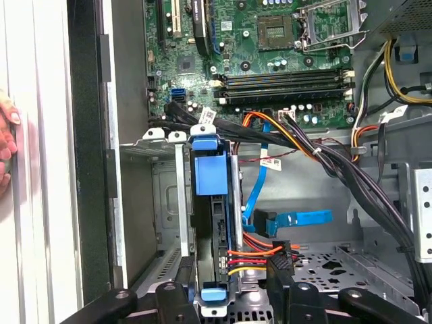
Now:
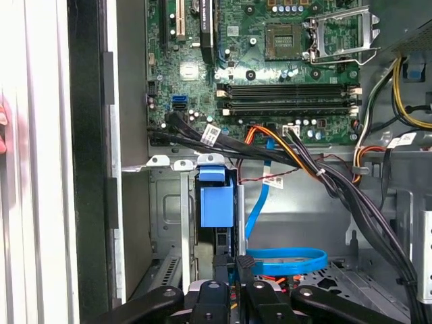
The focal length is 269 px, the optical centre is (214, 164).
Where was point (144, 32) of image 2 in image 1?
[142, 32]
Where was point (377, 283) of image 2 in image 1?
[383, 263]
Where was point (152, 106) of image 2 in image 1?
[152, 99]
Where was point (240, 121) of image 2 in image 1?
[237, 109]
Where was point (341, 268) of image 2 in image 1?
[347, 252]
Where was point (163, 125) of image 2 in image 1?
[163, 117]
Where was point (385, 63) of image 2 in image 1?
[376, 47]
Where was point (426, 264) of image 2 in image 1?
[422, 222]
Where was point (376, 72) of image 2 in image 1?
[369, 56]
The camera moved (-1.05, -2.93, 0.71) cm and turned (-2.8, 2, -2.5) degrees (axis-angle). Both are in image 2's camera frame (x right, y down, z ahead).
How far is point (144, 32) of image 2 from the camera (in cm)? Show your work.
In image 1: (142, 32)
Lens distortion: small
With the camera's turn undone = (142, 32) rotated by (2.8, -2, 2.5) degrees = (136, 10)
Parallax in y = 10 - 32 = -22 px
Pixels from centre = 10 - 164 = -154 px
Depth = (focal length · move down - pixels from centre · move ahead) / parallax = (269 · (-2.93) - (-154) · 0.71) / (-22) = (-788.17 - (-109.34)) / (-22) = -678.83 / (-22) = 30.9 cm
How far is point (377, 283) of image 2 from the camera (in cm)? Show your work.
In image 1: (383, 263)
Lens distortion: small
With the camera's turn undone = (383, 263) rotated by (2.8, -2, 2.5) degrees = (363, 253)
Parallax in y = 253 - 283 = -30 px
Pixels from centre = 253 - 164 = 89 px
Depth = (focal length · move down - pixels from centre · move ahead) / parallax = (269 · (-2.93) - 89 · 0.71) / (-30) = (-788.17 - 63.19) / (-30) = -851.36 / (-30) = 28.4 cm
